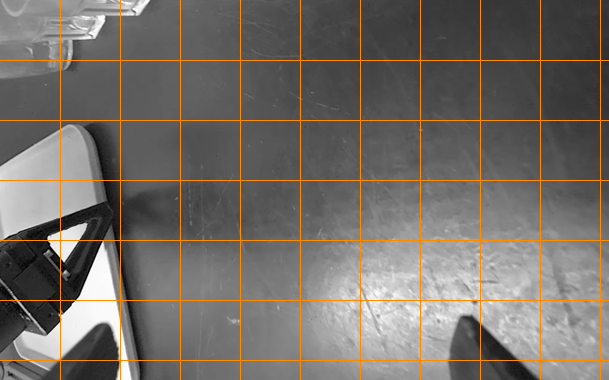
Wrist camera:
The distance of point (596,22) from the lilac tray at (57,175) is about 48.9 centimeters.
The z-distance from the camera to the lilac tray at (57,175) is 42.7 centimeters.
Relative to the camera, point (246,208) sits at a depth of 26.6 centimeters.
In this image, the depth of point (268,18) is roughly 22.2 centimeters.
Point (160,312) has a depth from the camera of 35.9 centimeters.
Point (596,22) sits 14.1 centimeters from the camera.
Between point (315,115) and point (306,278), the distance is 9.4 centimeters.
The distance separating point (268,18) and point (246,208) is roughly 11.9 centimeters.
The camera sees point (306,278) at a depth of 24.7 centimeters.
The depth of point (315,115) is 21.7 centimeters.
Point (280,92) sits 22.8 centimeters from the camera.
